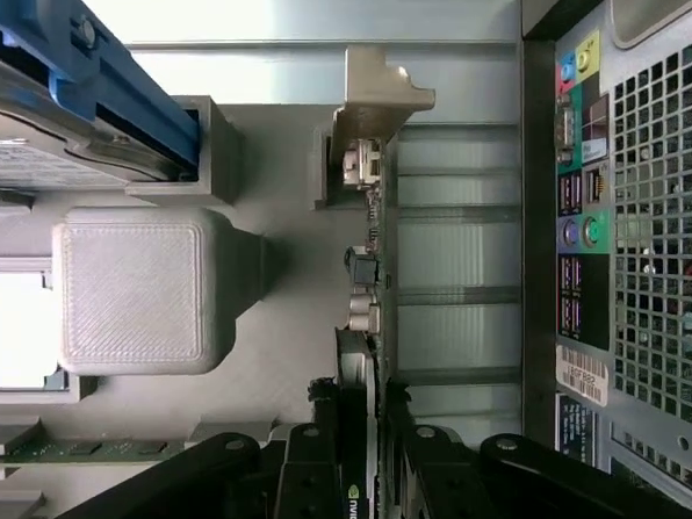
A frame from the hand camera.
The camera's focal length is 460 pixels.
Find the distance between the gpu at (358, 376) and the camera.
About 0.141 meters
In the actual world, the point at (357, 38) is how far from the gpu at (358, 376)?
About 0.162 meters
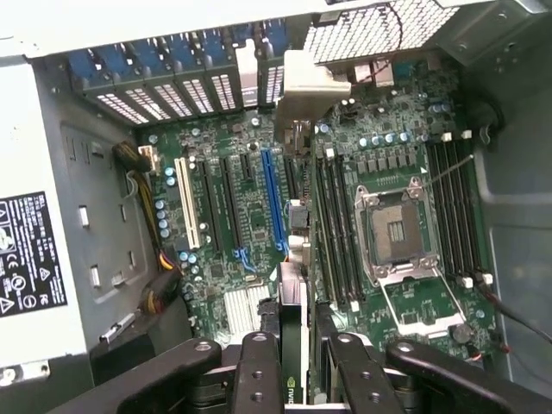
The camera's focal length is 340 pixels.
Find the distance between the motherboard at (247, 216) and the camera.
About 0.334 meters
In the actual world, the motherboard at (247, 216) is how far from the gpu at (294, 297)?
About 0.199 meters
